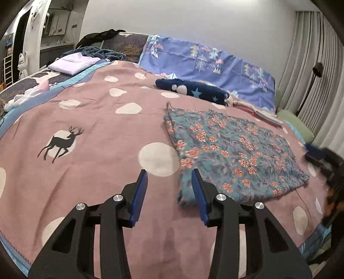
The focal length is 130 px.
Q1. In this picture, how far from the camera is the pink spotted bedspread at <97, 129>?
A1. ~241mm

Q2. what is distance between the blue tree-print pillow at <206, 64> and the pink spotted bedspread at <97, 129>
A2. ~1167mm

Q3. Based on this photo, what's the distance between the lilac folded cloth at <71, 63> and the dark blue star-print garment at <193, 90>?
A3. ~705mm

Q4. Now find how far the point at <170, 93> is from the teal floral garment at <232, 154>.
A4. ~340mm

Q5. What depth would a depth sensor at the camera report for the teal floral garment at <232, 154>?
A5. ~243mm

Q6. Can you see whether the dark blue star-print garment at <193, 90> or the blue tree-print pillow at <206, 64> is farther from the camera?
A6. the blue tree-print pillow

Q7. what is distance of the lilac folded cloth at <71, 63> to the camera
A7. ~488mm

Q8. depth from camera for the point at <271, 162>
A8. ~251mm

